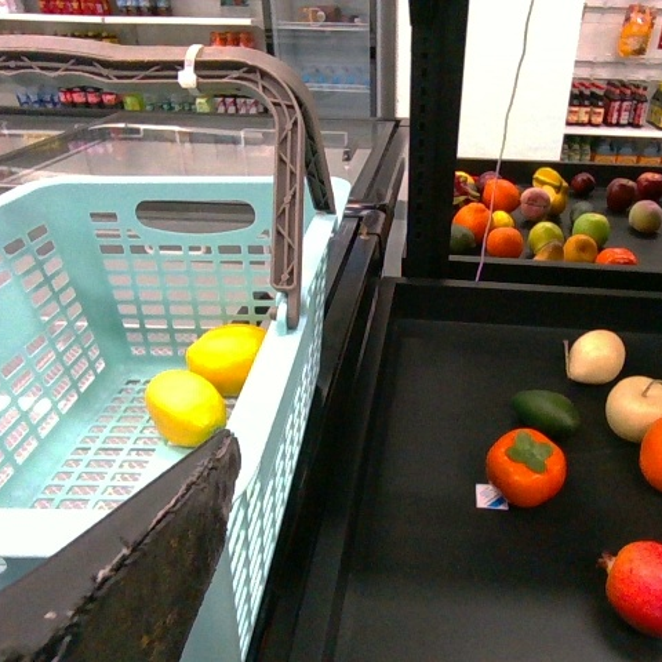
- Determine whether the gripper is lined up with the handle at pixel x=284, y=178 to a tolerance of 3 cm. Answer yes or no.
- No.
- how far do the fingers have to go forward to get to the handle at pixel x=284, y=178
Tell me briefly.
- Estimated 18.5 cm.
